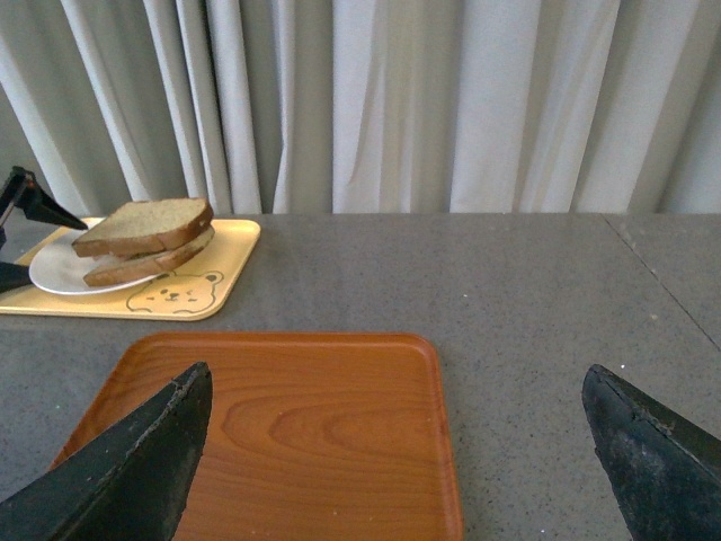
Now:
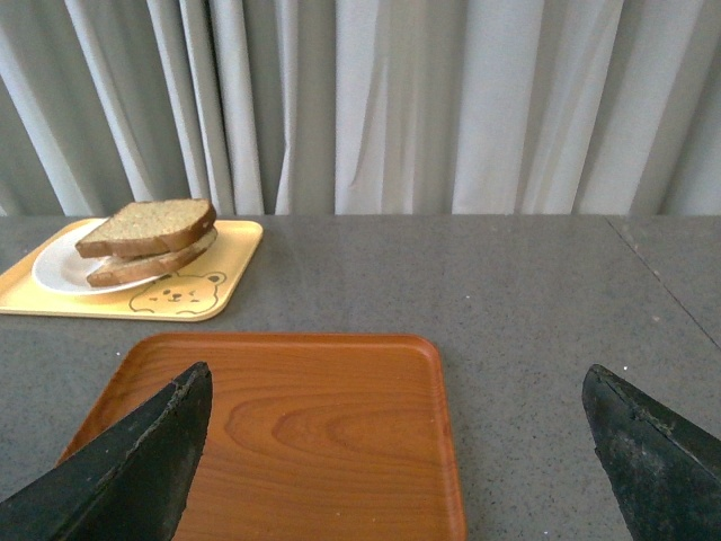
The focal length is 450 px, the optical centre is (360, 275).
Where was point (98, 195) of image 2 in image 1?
[95, 195]
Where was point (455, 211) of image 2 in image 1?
[453, 209]
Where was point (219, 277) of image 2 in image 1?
[216, 276]
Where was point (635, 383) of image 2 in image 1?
[633, 381]
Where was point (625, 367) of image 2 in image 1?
[623, 366]
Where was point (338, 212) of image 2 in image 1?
[336, 211]
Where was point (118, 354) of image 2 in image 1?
[115, 354]
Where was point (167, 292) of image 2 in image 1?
[164, 291]
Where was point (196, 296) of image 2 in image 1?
[193, 296]
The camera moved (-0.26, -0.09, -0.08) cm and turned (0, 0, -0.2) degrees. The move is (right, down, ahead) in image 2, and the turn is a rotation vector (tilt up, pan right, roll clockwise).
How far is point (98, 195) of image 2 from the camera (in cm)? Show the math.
Same point in image 1: (95, 195)
Lens distortion: small
Without the rotation = (95, 195) rotated by (0, 0, 0.2) degrees = (95, 194)
Parallax in x = 95 - 98 = -3 px, too small to triangulate
Depth ≈ 73.7 cm
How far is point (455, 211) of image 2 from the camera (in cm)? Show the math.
Same point in image 1: (453, 209)
Lens distortion: small
Without the rotation = (453, 209) rotated by (0, 0, 0.2) degrees = (453, 209)
Parallax in x = 453 - 455 = -2 px, too small to triangulate
Depth ≈ 70.7 cm
